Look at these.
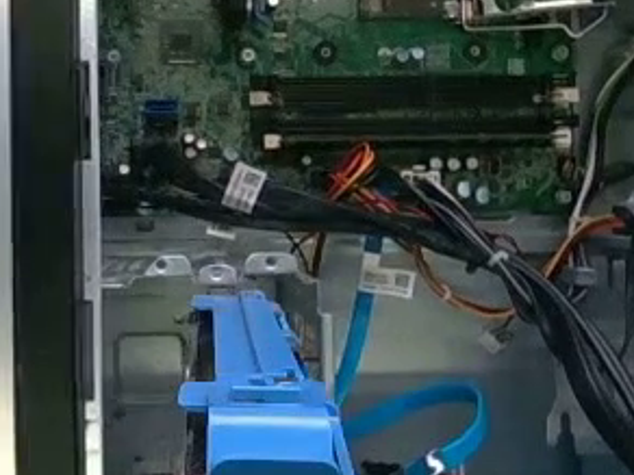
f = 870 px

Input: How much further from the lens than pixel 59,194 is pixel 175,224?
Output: 6.5 in
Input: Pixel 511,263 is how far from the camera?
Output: 15.1 in
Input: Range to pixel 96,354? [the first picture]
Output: 10.6 in
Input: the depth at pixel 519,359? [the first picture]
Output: 18.4 in
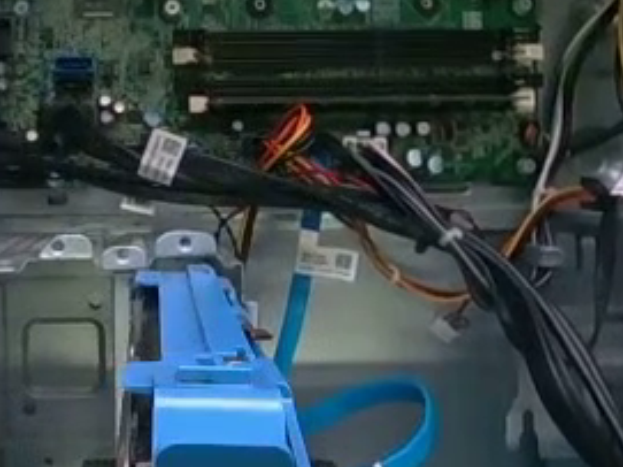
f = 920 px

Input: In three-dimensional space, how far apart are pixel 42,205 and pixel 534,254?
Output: 8.3 in
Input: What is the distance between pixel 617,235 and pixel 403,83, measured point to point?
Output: 4.2 in
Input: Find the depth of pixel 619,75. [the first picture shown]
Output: 17.5 in
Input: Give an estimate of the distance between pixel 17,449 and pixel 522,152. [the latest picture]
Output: 10.4 in
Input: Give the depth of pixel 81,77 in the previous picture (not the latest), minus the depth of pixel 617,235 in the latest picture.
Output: -4.0 in
